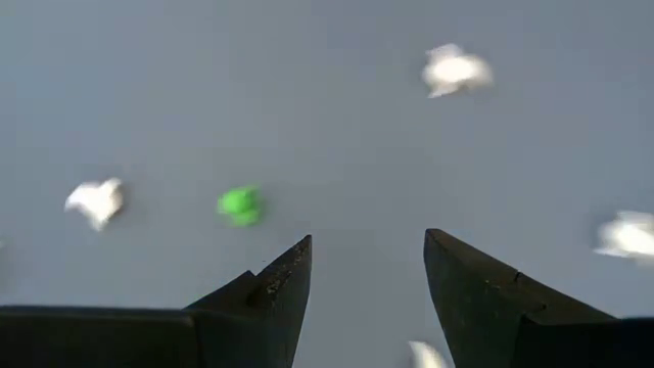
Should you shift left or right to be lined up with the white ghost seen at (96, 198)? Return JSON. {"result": "left"}
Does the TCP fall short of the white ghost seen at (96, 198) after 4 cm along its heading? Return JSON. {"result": true}
